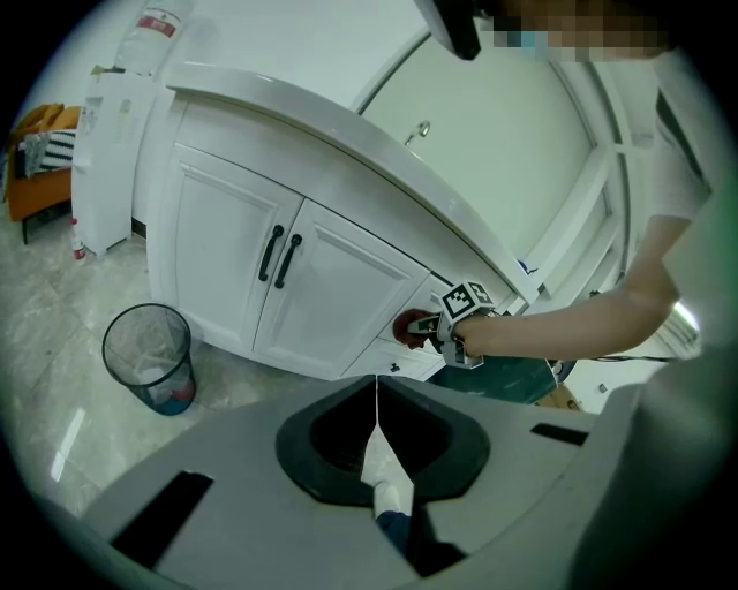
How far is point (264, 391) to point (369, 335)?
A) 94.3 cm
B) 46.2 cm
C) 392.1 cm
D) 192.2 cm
B
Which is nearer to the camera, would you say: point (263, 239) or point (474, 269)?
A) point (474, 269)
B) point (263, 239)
B
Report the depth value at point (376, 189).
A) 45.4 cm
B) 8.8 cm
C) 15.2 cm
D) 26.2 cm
D
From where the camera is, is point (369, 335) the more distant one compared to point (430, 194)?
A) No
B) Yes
B
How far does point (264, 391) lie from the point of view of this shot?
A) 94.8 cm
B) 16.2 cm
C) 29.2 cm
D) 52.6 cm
D
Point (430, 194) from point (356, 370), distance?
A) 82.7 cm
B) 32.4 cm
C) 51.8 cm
C
